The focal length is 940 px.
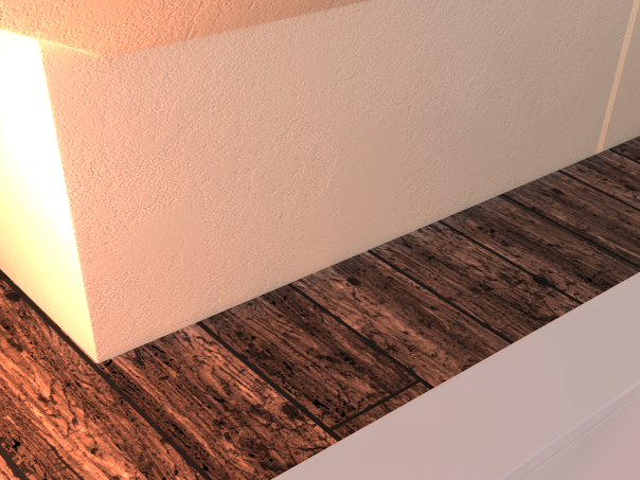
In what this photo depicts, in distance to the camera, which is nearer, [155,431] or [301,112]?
[155,431]

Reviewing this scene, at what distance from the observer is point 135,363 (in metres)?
1.69

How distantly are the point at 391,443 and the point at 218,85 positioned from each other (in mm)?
1037

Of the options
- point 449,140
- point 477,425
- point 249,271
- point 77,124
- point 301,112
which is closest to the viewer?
point 477,425

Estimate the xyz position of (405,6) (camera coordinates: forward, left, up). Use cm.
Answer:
(171, -16, 42)

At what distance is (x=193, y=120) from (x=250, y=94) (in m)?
0.11

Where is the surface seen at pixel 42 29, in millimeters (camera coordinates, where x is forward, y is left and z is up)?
(1236, 347, 265)

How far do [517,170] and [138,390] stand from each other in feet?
3.51

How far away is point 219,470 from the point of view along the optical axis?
1.48 meters

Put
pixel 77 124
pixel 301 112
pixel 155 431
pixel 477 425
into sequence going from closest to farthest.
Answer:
1. pixel 477 425
2. pixel 77 124
3. pixel 155 431
4. pixel 301 112

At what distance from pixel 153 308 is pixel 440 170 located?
2.30 feet

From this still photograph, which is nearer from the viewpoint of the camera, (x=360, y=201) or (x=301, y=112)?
(x=301, y=112)

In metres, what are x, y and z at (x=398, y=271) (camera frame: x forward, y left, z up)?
(1.94, -0.16, -0.07)

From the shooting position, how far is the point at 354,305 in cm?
184

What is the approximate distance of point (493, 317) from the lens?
1.82m

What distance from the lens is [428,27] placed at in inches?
70.0

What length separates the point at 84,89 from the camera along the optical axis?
139 cm

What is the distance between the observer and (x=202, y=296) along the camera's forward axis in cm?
176

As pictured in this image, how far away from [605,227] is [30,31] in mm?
1368

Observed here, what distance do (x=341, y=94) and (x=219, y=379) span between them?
555 mm

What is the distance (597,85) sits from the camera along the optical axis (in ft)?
7.41

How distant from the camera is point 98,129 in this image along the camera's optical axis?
56.6 inches

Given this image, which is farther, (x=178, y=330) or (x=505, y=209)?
(x=505, y=209)
